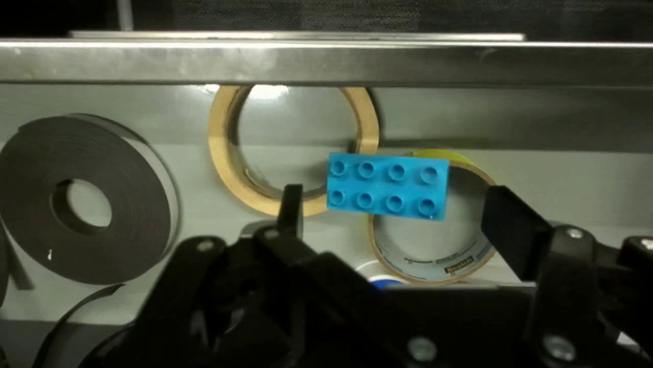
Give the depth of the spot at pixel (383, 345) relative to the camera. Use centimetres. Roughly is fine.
That's 7 cm.
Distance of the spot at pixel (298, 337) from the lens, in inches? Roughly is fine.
It's roughly 4 in from the lens.
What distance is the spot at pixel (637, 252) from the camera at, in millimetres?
The depth is 109 mm.
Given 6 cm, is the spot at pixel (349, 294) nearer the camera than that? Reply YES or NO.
NO
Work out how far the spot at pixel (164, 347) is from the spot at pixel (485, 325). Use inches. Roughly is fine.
Somewhere around 3 in.
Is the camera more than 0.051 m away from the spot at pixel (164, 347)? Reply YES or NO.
YES
